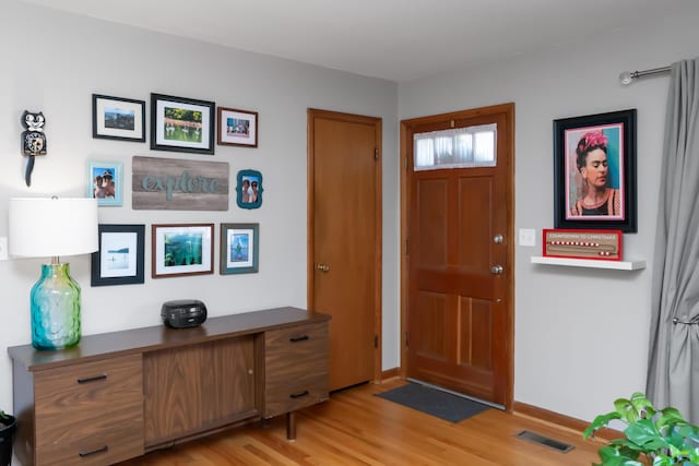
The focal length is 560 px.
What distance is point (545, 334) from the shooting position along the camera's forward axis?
3.62 meters

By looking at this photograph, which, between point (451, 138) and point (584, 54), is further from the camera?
point (451, 138)

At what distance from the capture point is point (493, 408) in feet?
12.7

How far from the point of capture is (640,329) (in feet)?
10.4

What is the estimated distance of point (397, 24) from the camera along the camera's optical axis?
3080mm

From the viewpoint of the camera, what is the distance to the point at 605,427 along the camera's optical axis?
10.7 ft

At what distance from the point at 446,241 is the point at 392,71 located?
133 cm

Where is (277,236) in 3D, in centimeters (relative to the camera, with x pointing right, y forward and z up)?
(-49, 379, -2)

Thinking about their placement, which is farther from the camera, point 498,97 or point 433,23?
point 498,97

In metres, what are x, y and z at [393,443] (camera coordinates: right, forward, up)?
(0.26, 3.29, -1.24)

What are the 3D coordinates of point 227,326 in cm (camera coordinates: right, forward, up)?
(-69, 317, -53)

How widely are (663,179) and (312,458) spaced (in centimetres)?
243

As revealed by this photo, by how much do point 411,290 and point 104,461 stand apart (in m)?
2.57

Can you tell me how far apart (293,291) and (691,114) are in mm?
2584

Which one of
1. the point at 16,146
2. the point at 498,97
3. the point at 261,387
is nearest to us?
the point at 16,146

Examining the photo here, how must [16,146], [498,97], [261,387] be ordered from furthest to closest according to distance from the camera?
[498,97]
[261,387]
[16,146]

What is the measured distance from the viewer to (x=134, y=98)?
3121 mm

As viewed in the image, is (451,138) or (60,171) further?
(451,138)

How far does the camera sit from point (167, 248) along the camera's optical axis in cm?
326

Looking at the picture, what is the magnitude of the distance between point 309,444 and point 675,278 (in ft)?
7.23

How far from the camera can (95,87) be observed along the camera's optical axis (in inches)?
117

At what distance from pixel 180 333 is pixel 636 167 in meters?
2.69

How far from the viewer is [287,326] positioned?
3.28 meters
